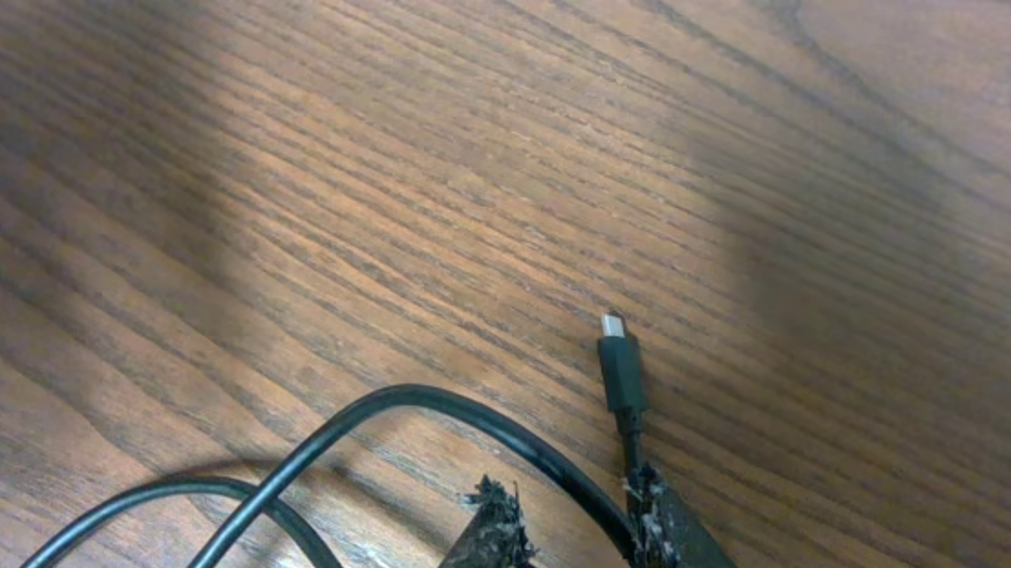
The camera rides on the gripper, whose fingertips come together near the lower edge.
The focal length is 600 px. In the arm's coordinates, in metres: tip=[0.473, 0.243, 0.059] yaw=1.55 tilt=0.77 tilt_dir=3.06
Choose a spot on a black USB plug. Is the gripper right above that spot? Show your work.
Black USB plug: at (617, 344)
Spot straight below the gripper: (550, 539)
Error right in the picture ≈ 0.018 m
Error up in the picture ≈ 0.052 m
Picture right, in the arm's axes = (cos(yaw), sin(yaw)) = (cos(1.55), sin(1.55)) = (0.021, 1.000)
Picture up, in the arm's axes = (-sin(yaw), cos(yaw)) = (-1.000, 0.021)
Move = error right · picture right + error up · picture up = 0.018 · (0.021, 1.000) + 0.052 · (-1.000, 0.021) = (-0.052, 0.019) m
Target = tip + move = (0.473, 0.243) + (-0.052, 0.019) = (0.421, 0.262) m
Length of the move = √((-0.052)² + 0.019²) = 0.055 m
Lined up (within 0.02 m)? 0.055 ≥ 0.02, so no
